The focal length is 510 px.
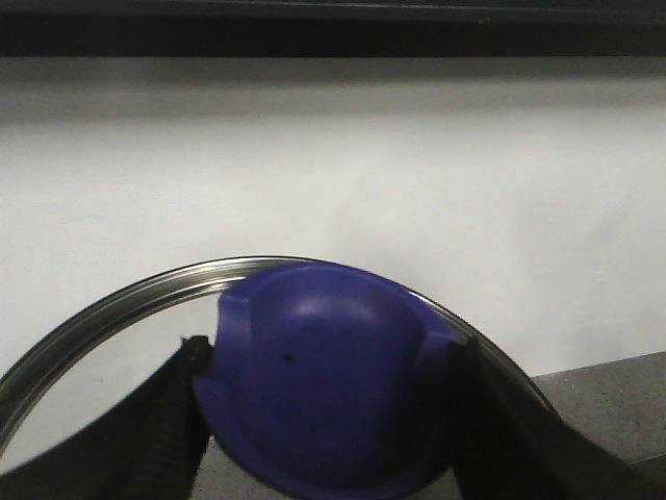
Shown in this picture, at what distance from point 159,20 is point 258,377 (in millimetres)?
157

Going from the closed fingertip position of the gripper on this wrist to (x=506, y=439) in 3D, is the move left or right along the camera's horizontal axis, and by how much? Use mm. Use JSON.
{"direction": "right", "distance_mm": 27}

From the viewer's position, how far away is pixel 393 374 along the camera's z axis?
119mm

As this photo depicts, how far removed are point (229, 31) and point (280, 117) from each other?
0.292 feet

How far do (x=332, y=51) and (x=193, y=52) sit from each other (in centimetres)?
6.0

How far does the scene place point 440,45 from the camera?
241mm

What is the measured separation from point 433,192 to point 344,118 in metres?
0.087

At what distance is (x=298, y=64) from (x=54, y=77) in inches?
4.92

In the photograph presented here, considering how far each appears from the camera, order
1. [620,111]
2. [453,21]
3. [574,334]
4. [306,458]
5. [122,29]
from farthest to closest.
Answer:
[574,334], [620,111], [453,21], [122,29], [306,458]

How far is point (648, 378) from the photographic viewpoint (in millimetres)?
491

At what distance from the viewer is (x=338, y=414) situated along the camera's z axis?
0.113m

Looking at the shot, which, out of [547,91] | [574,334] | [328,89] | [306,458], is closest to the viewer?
[306,458]

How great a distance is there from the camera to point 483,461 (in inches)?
3.27

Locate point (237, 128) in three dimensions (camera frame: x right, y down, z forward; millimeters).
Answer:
(-55, -58, 297)

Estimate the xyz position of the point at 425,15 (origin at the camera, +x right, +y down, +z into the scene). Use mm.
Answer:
(40, -94, 227)

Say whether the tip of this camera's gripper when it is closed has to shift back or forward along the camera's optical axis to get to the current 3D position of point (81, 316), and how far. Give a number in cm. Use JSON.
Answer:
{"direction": "forward", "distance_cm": 5.3}

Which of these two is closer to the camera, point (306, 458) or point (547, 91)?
point (306, 458)

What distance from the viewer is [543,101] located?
352mm

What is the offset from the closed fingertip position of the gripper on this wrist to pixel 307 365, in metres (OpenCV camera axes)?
(-0.006, -0.001, 0.004)

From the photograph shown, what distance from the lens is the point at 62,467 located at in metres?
0.065

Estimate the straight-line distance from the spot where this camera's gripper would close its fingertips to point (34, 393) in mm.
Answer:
92

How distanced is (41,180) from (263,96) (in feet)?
0.419

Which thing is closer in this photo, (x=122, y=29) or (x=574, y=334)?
(x=122, y=29)

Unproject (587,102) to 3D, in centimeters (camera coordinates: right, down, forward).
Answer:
(17.8, -8.9, 36.3)

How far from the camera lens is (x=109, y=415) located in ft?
0.258

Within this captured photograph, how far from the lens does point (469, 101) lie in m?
0.335
